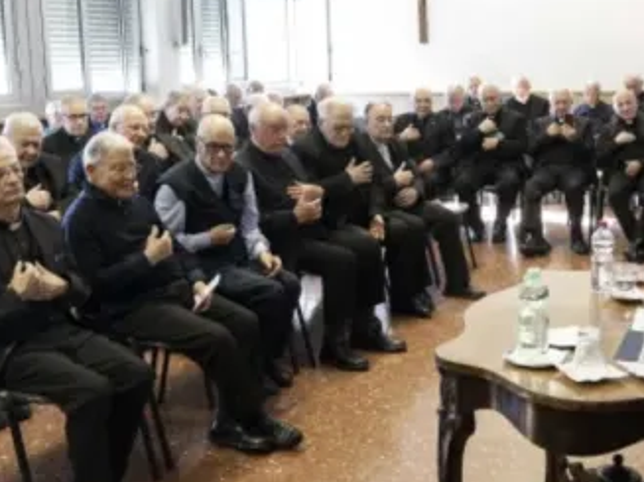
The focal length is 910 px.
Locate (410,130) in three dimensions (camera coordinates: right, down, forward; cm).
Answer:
(71, -87, 715)

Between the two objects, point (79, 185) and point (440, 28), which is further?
point (440, 28)

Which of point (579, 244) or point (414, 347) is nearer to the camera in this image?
point (414, 347)

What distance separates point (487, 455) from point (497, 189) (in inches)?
154

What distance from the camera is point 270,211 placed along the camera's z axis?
4.54 m

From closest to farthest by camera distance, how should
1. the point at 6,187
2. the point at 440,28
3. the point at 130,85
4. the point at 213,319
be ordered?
the point at 6,187
the point at 213,319
the point at 130,85
the point at 440,28

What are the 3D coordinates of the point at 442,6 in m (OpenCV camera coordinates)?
(1.33, -2.60, 9.94)

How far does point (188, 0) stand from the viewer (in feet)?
28.3

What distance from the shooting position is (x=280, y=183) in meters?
4.56

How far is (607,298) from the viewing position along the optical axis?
2622 millimetres

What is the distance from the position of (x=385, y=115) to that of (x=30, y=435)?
284 cm

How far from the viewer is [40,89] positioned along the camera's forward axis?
7483 mm

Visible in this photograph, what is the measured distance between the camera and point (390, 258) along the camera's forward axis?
529 cm

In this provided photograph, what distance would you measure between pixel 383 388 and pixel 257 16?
6900 mm

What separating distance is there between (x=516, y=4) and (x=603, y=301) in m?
7.51

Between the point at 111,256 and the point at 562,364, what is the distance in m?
2.00

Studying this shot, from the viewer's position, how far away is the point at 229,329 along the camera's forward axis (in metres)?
3.70

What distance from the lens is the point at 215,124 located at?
13.2ft

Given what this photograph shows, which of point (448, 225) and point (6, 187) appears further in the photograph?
point (448, 225)

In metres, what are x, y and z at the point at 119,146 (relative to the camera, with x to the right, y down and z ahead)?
(-0.76, -0.36, 3.48)

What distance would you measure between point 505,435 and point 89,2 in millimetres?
5881

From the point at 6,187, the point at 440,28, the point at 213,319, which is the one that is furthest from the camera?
the point at 440,28

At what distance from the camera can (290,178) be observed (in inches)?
183
